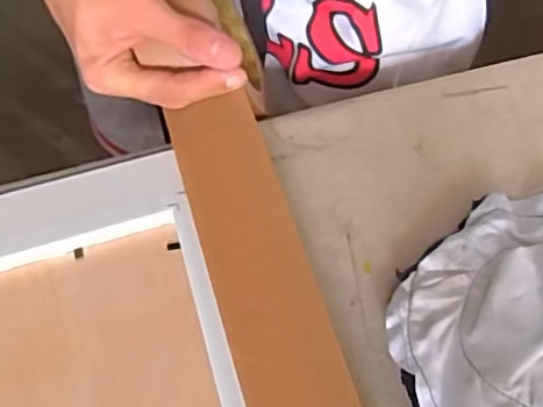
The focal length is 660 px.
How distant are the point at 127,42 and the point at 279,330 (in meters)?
0.19

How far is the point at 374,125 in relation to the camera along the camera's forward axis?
42.6 centimetres

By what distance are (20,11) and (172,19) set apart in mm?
1707

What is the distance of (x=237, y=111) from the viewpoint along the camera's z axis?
1.337 ft

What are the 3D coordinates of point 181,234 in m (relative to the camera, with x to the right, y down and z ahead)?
(-0.044, 0.017, 0.368)

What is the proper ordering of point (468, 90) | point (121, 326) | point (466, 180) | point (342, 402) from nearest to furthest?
point (342, 402)
point (121, 326)
point (466, 180)
point (468, 90)

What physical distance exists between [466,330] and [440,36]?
0.23 metres

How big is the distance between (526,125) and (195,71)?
0.21 meters

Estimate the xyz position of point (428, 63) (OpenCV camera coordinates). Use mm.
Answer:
(116, -104, 484)

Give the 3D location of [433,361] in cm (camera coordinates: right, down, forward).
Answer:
(7.8, 7.7, 31.1)

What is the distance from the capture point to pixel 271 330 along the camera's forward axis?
32.5cm

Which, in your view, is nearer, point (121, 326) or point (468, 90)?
point (121, 326)

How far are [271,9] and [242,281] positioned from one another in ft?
0.73

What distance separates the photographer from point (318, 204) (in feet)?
1.31

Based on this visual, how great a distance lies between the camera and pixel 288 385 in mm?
306

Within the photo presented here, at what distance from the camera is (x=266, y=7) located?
483 mm

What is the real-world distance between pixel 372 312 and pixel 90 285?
0.478ft

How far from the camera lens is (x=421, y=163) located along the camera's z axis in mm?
403

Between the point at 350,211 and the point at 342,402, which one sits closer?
the point at 342,402

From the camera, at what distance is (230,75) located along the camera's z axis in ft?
1.33

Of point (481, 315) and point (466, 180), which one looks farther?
point (466, 180)

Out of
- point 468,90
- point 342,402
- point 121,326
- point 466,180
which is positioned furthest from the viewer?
point 468,90

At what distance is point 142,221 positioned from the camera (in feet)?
1.26
